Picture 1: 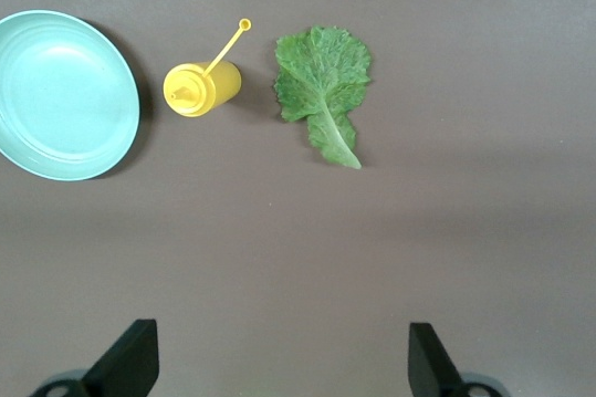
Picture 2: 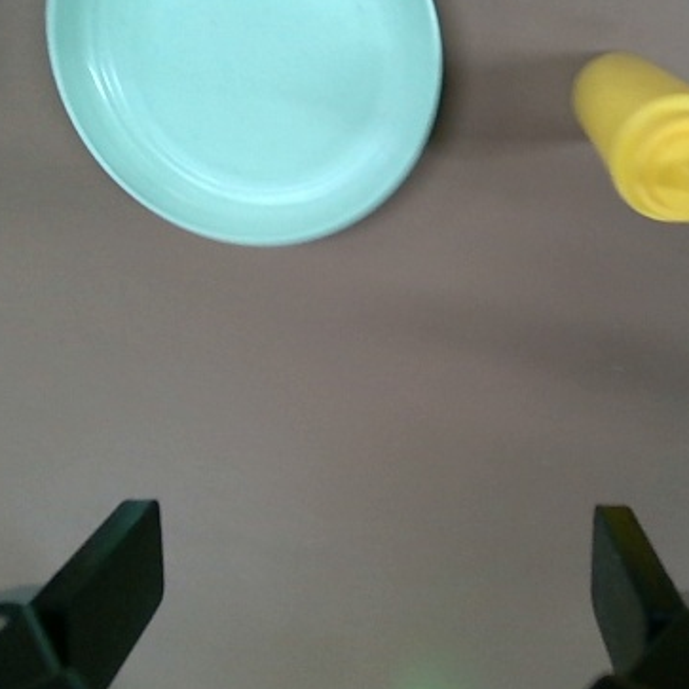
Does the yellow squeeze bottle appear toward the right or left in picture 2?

right

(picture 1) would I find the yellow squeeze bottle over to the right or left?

left

